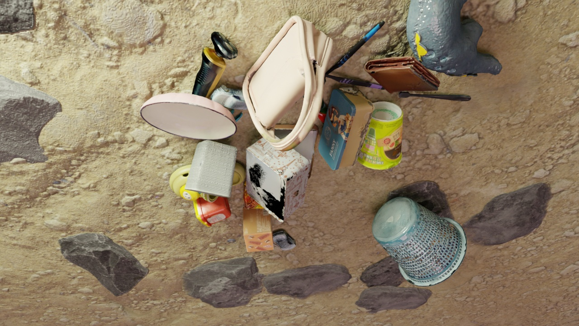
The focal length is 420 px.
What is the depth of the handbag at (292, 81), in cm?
73.2
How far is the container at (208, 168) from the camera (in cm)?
93.5
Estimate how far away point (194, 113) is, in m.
0.821
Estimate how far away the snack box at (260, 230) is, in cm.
116.7
